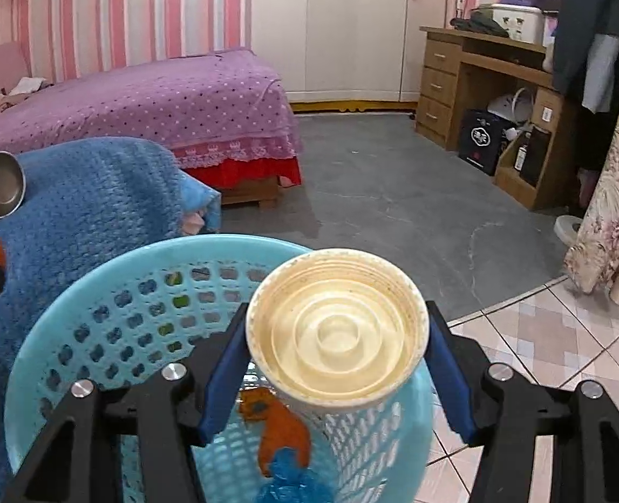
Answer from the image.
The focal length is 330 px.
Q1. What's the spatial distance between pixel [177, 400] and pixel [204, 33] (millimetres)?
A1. 3030

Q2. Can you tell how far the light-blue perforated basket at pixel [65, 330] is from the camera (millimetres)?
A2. 186

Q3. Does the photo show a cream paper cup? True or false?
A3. True

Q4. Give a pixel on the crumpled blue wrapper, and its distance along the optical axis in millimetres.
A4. [294, 492], 247 millimetres

